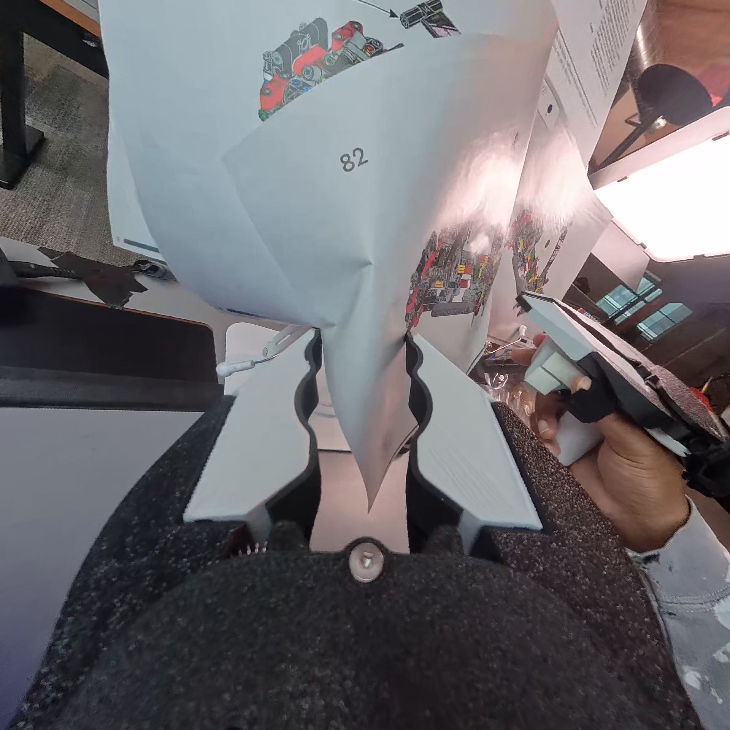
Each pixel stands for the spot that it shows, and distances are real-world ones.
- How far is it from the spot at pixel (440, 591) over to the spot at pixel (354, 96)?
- 156 millimeters.
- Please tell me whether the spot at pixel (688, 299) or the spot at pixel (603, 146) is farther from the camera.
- The spot at pixel (603, 146).
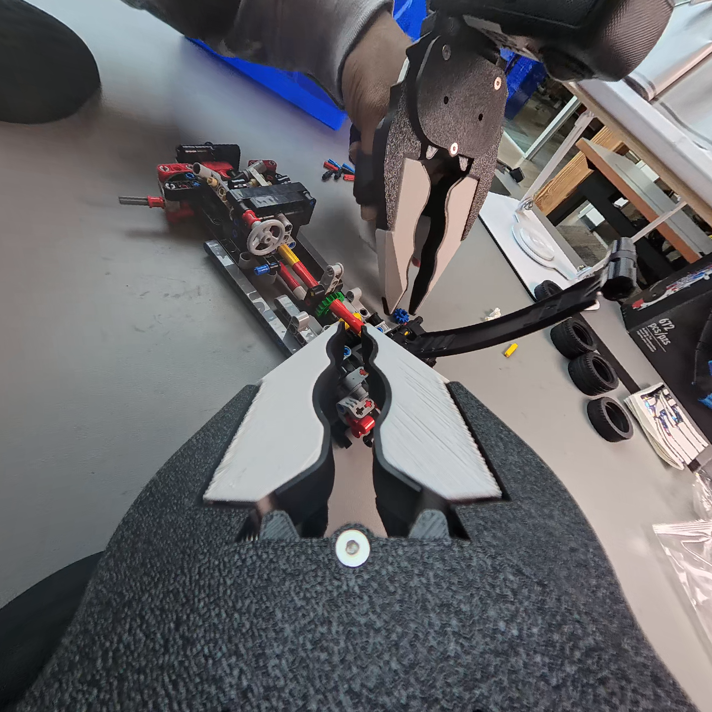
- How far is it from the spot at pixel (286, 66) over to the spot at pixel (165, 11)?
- 79 millimeters.
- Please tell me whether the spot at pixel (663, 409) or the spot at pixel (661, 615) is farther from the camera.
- The spot at pixel (663, 409).
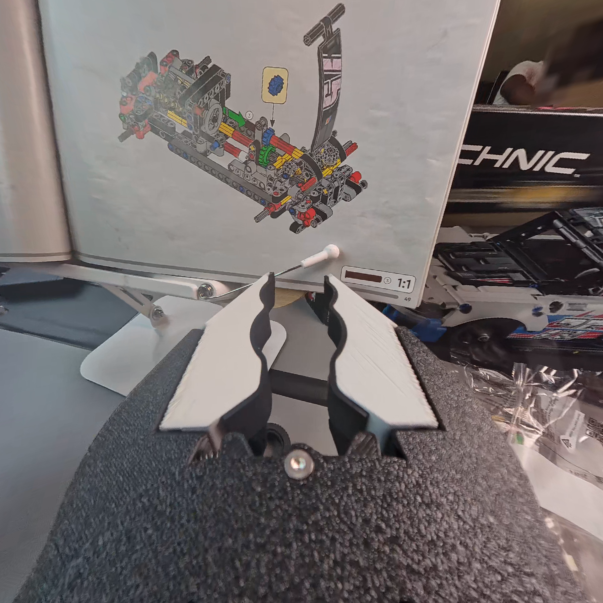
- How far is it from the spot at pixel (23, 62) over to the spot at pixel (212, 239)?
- 153 millimeters.
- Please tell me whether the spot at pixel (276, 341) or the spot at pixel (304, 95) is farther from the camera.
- The spot at pixel (276, 341).
